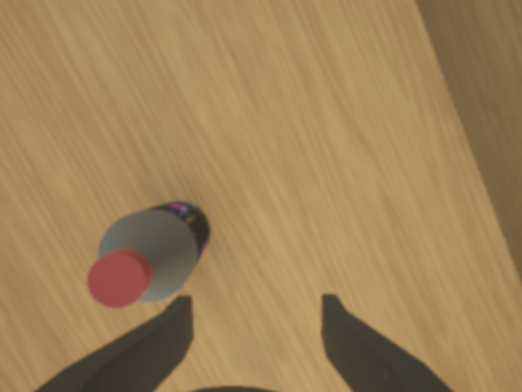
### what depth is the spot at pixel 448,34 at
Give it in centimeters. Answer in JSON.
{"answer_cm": 52.6}

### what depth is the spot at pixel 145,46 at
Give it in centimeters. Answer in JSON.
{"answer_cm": 33.1}

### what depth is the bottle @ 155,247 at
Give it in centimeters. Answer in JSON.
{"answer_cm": 19.8}

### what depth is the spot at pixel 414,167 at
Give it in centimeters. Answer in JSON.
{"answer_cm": 35.0}

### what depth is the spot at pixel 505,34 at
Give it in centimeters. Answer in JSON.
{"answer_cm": 43.0}

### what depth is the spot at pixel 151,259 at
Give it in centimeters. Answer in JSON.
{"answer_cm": 19.2}

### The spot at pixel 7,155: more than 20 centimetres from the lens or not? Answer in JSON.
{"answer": true}

